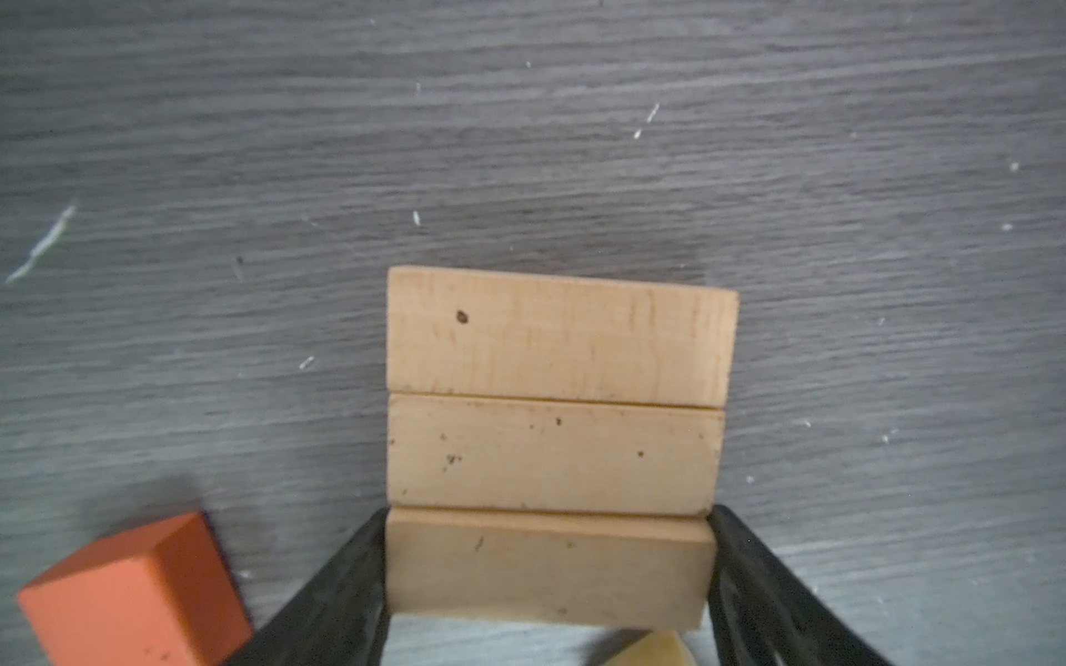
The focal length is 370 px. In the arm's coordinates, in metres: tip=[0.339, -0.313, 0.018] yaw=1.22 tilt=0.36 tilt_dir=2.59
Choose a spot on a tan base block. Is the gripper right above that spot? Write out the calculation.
Tan base block: pixel (483, 565)
Where the gripper would land: (540, 534)
Gap right in the image ≈ -0.013 m
Gap up in the image ≈ 0.002 m
Image right, in the arm's axes = (cos(yaw), sin(yaw)) = (cos(1.22), sin(1.22)) = (0.344, 0.939)
Image up, in the arm's axes = (-sin(yaw), cos(yaw)) = (-0.939, 0.344)
Move = gap right × image right + gap up × image up = -0.013 × (0.344, 0.939) + 0.002 × (-0.939, 0.344) = (-0.006, -0.012) m
New position = tip + move = (0.339, -0.313) + (-0.006, -0.012) = (0.333, -0.325) m
Distance to move = √((-0.006)² + (-0.012)²) = 0.013 m
Lined up (within 0.02 m)? 0.013 < 0.02, so yes
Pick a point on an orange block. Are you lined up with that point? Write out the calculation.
Orange block: pixel (139, 602)
Where the gripper would land: (540, 534)
Gap right in the image ≈ -0.088 m
Gap up in the image ≈ -0.004 m
Image right, in the arm's axes = (cos(yaw), sin(yaw)) = (cos(1.22), sin(1.22)) = (0.344, 0.939)
Image up, in the arm's axes = (-sin(yaw), cos(yaw)) = (-0.939, 0.344)
Move = gap right × image right + gap up × image up = -0.088 × (0.344, 0.939) + (-0.004) × (-0.939, 0.344) = (-0.027, -0.084) m
New position = tip + move = (0.339, -0.313) + (-0.027, -0.084) = (0.312, -0.397) m
Distance to move = √((-0.027)² + (-0.084)²) = 0.088 m
Lined up (within 0.02 m)? 0.088 ≥ 0.02, so no
